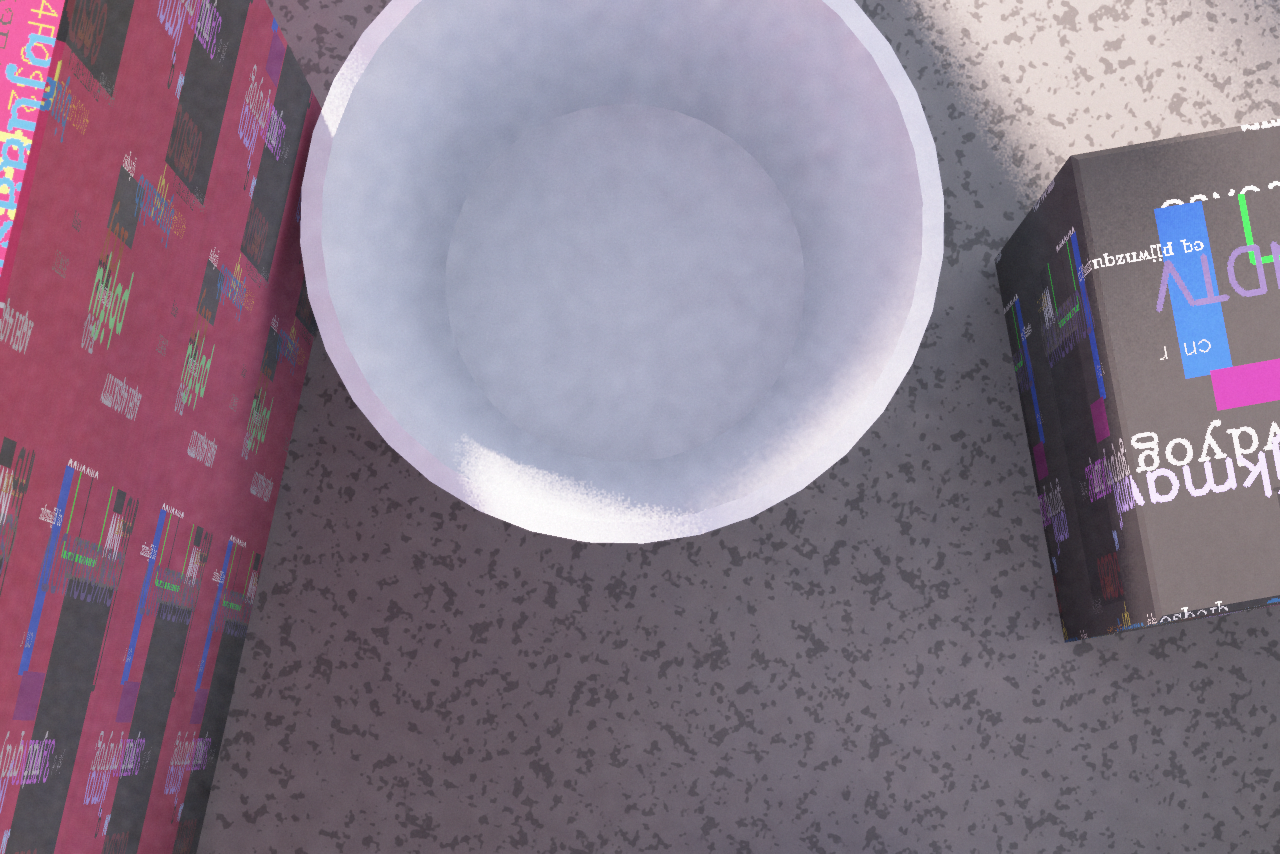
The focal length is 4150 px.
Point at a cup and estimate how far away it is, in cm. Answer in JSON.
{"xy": [622, 250], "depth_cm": 66.4}
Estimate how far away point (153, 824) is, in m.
0.59
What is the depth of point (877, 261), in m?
0.61
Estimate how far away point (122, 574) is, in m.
0.50
